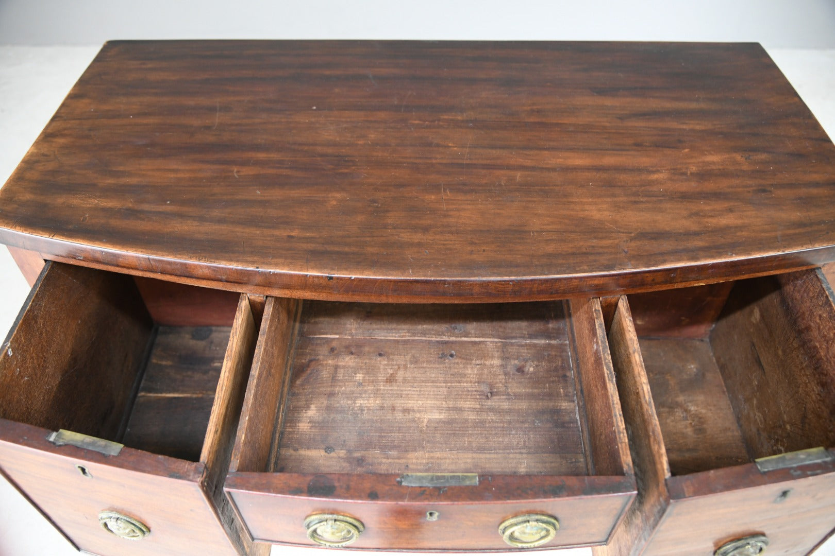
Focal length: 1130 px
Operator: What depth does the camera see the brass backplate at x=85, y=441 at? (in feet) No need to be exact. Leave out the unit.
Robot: 4
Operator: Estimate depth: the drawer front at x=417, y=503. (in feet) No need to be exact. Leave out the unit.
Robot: 4
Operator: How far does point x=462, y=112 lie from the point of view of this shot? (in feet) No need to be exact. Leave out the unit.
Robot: 5
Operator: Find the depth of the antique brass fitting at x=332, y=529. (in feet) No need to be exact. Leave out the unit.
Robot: 4
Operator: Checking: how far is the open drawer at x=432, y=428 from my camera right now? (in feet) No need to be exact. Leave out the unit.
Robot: 4
